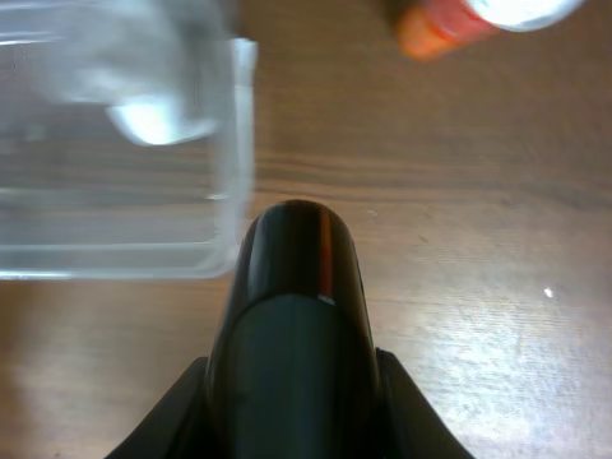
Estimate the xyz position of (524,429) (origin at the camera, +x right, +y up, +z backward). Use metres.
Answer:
(0.163, -0.150, -0.323)

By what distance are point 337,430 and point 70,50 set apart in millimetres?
279

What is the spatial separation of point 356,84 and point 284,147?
57mm

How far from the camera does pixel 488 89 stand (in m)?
0.25

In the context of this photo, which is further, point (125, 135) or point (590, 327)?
point (590, 327)

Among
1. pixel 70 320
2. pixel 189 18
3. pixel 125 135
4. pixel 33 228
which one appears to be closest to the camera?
pixel 189 18

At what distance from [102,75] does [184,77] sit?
0.178ft

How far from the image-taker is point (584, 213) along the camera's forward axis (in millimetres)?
269

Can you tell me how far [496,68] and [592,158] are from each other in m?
0.08

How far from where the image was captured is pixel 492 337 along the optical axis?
299 mm

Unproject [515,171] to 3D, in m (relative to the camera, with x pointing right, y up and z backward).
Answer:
(0.127, 0.035, -0.262)

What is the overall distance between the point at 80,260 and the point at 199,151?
127 mm

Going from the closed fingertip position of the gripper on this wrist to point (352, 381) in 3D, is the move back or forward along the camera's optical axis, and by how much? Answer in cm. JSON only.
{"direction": "back", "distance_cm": 1.7}

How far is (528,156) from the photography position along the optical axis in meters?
0.26

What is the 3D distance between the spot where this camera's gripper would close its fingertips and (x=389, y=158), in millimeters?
195

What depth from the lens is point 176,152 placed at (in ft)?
0.88

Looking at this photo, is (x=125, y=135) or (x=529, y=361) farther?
(x=529, y=361)

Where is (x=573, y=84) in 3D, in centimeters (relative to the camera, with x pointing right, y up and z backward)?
(15.1, 8.2, -24.6)

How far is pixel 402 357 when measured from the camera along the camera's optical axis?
0.31 m

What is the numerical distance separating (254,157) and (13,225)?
191 mm

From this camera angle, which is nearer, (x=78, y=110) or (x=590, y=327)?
(x=78, y=110)

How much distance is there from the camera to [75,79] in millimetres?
255

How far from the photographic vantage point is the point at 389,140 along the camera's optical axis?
260 mm

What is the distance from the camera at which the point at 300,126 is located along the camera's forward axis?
259 mm

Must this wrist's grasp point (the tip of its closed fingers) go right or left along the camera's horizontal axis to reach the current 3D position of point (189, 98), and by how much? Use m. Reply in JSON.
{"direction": "left", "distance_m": 0.066}

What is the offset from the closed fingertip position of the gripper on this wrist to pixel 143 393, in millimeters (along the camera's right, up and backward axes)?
(-127, -102, -238)

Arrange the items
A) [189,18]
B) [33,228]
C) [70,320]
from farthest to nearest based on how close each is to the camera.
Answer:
[70,320]
[33,228]
[189,18]
